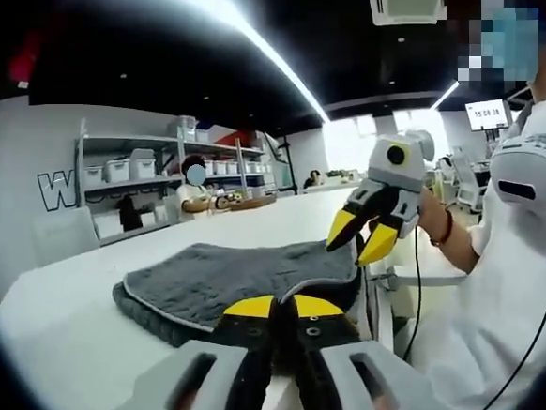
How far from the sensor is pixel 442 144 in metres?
4.003

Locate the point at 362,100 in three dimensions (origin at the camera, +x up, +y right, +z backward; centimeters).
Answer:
(285.9, 240.8, -446.6)

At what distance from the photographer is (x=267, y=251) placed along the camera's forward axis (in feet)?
1.040

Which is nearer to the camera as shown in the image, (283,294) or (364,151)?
(283,294)

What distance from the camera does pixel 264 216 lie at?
94.9cm

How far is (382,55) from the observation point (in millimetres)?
2355

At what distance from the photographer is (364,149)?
5029 millimetres

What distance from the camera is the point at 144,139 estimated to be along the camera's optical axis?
6.960 feet

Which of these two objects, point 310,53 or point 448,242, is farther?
point 310,53

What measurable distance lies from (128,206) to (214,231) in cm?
222.3

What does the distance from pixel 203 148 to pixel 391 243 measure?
141.02 inches

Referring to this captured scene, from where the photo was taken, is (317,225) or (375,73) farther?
(375,73)

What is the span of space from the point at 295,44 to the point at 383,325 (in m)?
3.240

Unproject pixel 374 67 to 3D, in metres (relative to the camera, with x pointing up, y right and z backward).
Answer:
(2.731, 1.959, -2.806)

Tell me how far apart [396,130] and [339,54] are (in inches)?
129.85

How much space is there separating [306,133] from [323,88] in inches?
75.58

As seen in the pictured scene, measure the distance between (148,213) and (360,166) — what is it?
5.125m

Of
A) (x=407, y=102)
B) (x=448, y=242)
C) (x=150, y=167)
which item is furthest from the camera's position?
(x=407, y=102)

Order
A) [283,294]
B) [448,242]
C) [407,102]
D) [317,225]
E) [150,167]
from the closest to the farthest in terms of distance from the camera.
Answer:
[283,294] → [448,242] → [317,225] → [150,167] → [407,102]

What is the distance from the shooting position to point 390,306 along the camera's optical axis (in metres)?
0.155

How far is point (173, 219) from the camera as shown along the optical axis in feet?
6.079

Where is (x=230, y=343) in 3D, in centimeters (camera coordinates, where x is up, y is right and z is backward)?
(-5.4, -1.7, -6.3)

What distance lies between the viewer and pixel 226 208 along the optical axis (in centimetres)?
156.9
